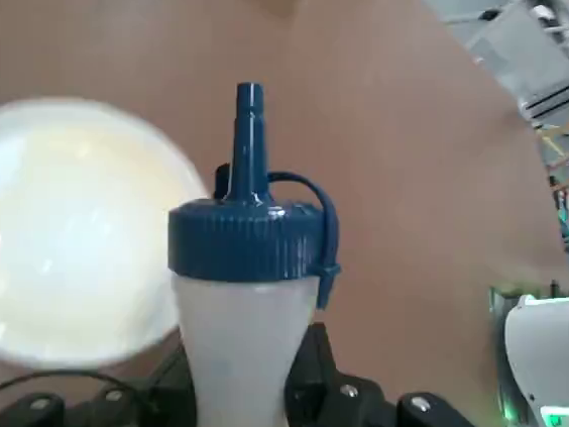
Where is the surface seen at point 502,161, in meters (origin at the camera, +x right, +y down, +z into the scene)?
(0.432, -0.104, 0.776)

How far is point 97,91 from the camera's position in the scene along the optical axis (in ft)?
1.045

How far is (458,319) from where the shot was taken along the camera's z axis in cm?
50.3

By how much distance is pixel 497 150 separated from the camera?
2.556 ft

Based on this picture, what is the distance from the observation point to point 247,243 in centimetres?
10.1

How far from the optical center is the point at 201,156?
0.357m

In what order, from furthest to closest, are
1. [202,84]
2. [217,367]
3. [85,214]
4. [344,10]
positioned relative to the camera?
[344,10]
[202,84]
[85,214]
[217,367]

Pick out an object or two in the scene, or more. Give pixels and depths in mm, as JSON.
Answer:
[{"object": "plate", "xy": [60, 235], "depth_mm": 261}]

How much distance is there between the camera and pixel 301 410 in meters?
0.112

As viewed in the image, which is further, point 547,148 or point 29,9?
point 547,148

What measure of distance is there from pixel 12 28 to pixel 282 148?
0.830 ft

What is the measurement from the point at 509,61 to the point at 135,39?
271.6cm

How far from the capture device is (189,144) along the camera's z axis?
0.353 m

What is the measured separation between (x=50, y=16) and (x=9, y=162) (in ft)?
0.474

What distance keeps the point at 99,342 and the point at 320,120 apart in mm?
345

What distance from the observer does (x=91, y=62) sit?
32.5cm

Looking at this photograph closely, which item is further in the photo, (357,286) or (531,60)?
(531,60)

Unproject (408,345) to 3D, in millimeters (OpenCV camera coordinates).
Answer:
(136, 146, 429)
